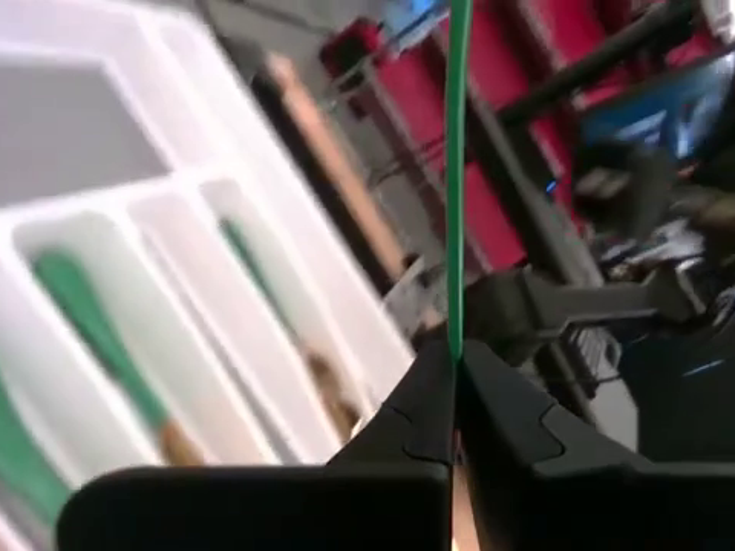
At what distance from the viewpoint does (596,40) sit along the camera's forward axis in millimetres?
1888

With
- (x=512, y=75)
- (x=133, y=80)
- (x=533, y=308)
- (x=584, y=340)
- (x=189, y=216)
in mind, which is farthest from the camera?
(x=512, y=75)

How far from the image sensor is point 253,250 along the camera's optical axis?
1.228 ft

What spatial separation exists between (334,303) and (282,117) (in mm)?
220

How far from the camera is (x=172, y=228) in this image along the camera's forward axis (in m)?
0.306

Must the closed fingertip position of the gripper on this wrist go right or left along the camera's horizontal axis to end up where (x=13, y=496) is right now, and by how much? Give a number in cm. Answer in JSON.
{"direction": "left", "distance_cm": 15.2}

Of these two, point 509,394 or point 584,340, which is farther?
point 584,340

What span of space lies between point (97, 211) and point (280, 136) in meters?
0.276

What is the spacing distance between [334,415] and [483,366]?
0.282 metres

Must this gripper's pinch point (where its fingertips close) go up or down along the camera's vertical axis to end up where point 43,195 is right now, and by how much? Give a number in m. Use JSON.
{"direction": "up", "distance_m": 0.062}

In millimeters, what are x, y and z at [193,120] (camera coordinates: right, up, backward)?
(-124, 111, -365)

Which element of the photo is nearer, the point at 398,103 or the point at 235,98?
the point at 235,98

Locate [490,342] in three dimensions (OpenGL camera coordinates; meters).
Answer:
(0.117, -0.063, -0.463)

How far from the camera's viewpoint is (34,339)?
207mm

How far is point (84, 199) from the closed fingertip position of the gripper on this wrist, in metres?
0.208

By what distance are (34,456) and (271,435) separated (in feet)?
0.454

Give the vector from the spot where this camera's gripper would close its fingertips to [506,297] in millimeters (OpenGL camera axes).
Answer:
(113, -1, -351)

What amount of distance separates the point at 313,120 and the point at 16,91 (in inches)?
13.50

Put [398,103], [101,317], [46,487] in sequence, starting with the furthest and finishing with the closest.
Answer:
[398,103], [101,317], [46,487]

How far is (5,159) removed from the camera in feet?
0.864

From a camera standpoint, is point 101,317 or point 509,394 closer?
point 509,394

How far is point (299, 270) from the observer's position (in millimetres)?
370

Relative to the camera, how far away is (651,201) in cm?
27.1

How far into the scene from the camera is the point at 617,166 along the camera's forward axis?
289 millimetres

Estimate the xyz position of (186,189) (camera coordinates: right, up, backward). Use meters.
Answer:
(-0.107, 0.051, -0.303)

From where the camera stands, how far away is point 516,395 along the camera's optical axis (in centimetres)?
7.6

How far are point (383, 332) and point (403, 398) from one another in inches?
13.63
